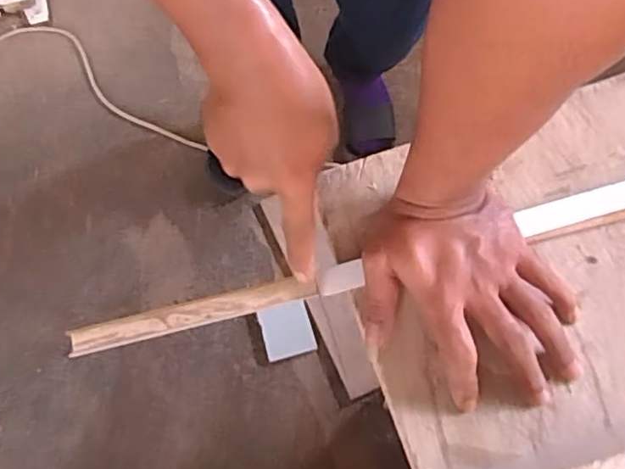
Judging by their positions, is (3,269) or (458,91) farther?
(3,269)

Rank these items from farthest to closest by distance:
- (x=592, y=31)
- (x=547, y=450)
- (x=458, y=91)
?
(x=547, y=450), (x=458, y=91), (x=592, y=31)

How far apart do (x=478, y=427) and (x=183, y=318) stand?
0.735 feet

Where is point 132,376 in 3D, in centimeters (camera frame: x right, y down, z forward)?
(-33.8, 26.5, 112.4)

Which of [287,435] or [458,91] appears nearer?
[458,91]

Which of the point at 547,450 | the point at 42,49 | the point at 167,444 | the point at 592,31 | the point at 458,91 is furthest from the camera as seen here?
the point at 42,49

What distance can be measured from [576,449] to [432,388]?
0.328 feet

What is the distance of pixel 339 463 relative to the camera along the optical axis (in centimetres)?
110.0

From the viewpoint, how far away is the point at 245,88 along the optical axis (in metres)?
0.38

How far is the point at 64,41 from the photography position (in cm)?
129.2

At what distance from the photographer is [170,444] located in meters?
1.10

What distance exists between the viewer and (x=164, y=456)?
1.09 m

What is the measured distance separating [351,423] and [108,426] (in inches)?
17.45

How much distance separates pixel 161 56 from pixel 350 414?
33.81 inches

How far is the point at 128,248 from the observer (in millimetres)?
1193

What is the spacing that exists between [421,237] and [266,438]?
77.9 centimetres

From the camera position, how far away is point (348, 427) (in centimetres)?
112.1

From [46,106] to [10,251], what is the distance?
1.053ft

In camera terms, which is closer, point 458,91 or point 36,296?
point 458,91

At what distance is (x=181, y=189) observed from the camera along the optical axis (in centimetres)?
123.1

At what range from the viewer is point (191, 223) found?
1.22 metres

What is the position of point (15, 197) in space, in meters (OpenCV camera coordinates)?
(-0.616, -0.077, 1.209)

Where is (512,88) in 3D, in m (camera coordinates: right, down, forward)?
(0.093, -0.069, 0.296)
